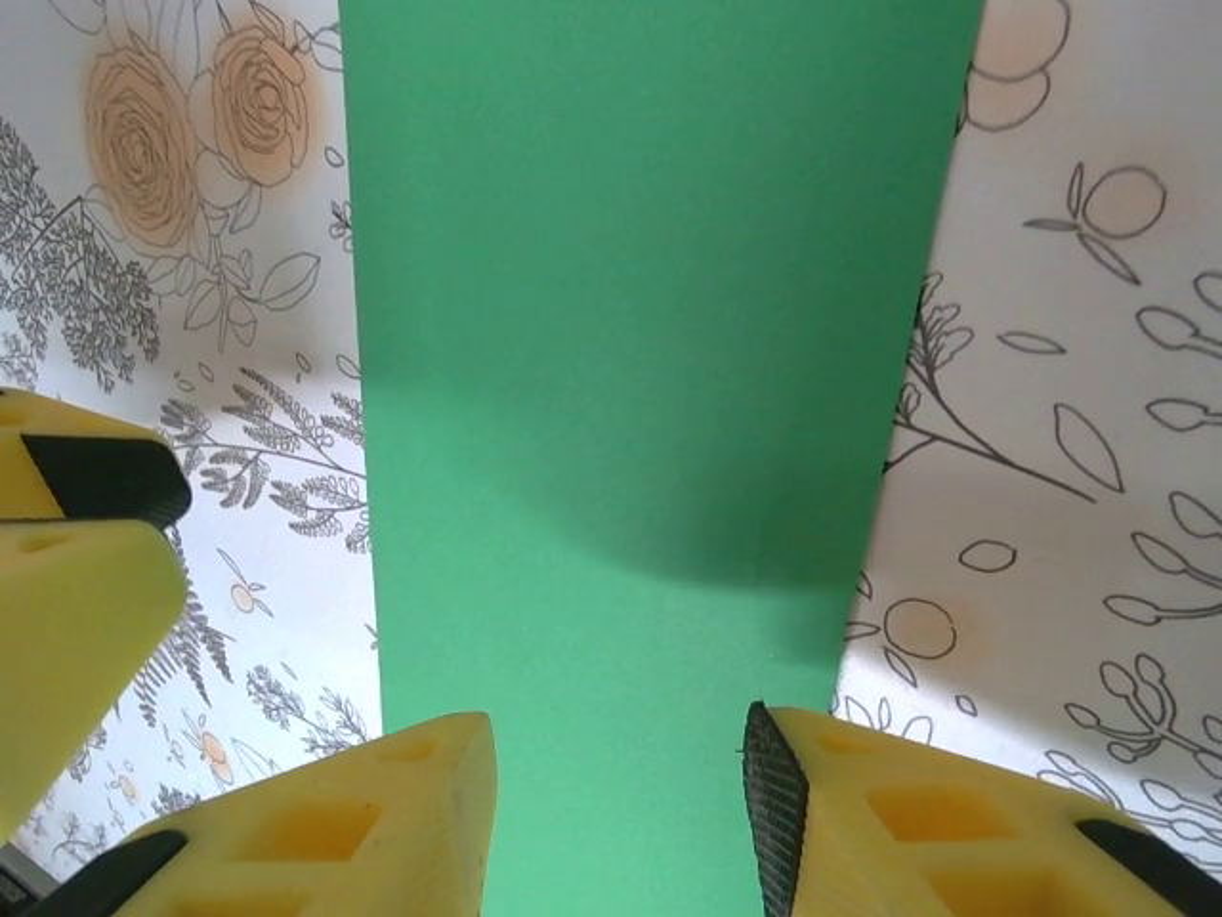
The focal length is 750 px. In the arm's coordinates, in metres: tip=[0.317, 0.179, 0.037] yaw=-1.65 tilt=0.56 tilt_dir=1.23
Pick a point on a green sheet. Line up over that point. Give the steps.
Green sheet: pixel (646, 218)
Spot straight below the gripper: (715, 641)
Gap right in the image ~ -0.011 m
Gap up in the image ~ 0.062 m
Image right, in the arm's axes = (cos(yaw), sin(yaw)) = (cos(-1.65), sin(-1.65)) = (-0.079, -0.997)
Image up, in the arm's axes = (-sin(yaw), cos(yaw)) = (0.997, -0.079)
Move = gap right * image right + gap up * image up = -0.011 * (-0.079, -0.997) + 0.062 * (0.997, -0.079) = (0.063, 0.006) m
New position = tip + move = (0.317, 0.179) + (0.063, 0.006) = (0.380, 0.185) m
Length of the move = sqrt(0.063**2 + 0.006**2) = 0.063 m
Lined up already (within 0.02 m)? 0.063 >= 0.02, so no
